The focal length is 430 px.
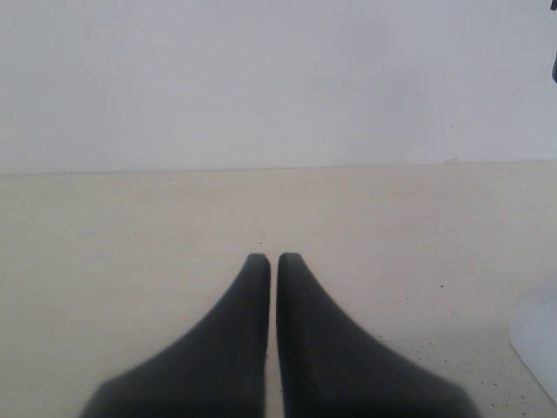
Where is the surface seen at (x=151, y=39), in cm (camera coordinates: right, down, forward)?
(-17.7, -21.1, 60.6)

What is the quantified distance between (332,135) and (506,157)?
0.987 ft

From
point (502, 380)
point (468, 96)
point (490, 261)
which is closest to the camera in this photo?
point (502, 380)

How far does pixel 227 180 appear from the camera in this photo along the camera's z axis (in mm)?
673

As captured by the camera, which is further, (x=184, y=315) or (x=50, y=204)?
(x=50, y=204)

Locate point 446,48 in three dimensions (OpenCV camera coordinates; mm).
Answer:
(248, -207, 631)

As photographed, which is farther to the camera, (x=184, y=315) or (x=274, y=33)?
(x=274, y=33)

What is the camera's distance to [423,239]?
520mm

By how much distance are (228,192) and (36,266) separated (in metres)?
0.262

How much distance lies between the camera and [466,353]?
364 millimetres

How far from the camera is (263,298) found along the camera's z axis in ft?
0.295

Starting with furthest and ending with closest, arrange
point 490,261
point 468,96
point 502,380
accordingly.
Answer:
1. point 468,96
2. point 490,261
3. point 502,380

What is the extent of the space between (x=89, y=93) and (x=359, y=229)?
0.440m

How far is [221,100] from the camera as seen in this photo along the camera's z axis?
654 mm

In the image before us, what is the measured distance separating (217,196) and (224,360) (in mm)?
566

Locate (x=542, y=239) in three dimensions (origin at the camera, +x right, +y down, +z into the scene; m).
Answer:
(0.317, 0.060, 0.516)

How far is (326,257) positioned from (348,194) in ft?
0.542

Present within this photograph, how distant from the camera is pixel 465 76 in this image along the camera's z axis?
25.72 inches

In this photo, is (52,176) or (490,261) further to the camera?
(52,176)

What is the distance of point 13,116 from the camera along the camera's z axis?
650 millimetres

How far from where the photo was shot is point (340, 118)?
2.224 feet

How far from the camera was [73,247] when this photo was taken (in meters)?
0.508

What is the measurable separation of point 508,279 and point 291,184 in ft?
1.048
